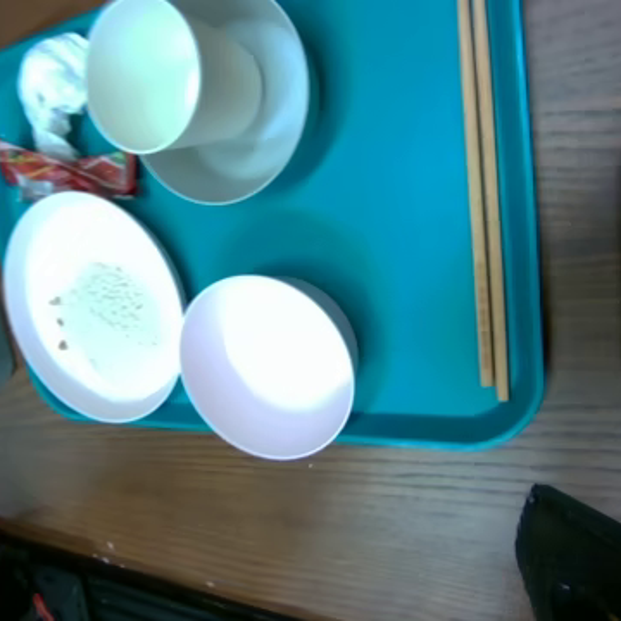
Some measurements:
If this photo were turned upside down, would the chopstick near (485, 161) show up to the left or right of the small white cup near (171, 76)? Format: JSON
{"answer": "left"}
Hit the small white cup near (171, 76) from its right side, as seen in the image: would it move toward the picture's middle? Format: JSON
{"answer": "no"}
